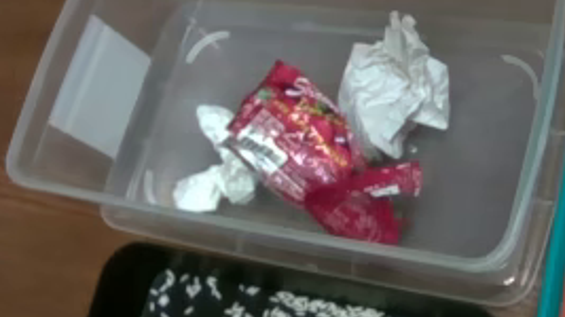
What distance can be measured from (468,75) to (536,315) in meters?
0.170

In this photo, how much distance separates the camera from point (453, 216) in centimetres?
42.3

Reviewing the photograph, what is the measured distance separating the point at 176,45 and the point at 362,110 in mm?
184

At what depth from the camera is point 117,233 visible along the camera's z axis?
1.738 ft

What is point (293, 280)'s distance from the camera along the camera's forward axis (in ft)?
1.492

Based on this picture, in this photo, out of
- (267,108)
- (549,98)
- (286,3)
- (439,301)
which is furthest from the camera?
(286,3)

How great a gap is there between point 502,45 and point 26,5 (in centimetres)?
42.8

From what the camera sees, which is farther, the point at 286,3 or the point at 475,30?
the point at 286,3

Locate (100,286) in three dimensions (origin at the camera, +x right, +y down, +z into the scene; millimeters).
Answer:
(-113, 83, 466)

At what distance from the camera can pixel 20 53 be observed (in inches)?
25.37

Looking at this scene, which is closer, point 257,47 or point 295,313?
point 295,313

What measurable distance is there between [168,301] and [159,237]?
0.144ft

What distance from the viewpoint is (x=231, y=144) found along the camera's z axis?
44.1cm

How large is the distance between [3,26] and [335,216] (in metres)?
0.401

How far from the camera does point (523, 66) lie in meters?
0.436

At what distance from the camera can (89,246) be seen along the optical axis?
1.757 ft

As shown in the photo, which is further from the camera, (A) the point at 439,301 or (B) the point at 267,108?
(B) the point at 267,108

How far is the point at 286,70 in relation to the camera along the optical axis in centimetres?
43.7

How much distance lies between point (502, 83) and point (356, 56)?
0.097m

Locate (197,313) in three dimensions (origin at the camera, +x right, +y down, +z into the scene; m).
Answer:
(-0.055, 0.105, 0.475)

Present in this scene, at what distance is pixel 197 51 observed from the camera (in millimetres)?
548

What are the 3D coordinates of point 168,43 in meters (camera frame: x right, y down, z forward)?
(-0.081, -0.085, 0.548)

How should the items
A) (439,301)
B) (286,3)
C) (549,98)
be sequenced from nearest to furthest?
(549,98)
(439,301)
(286,3)
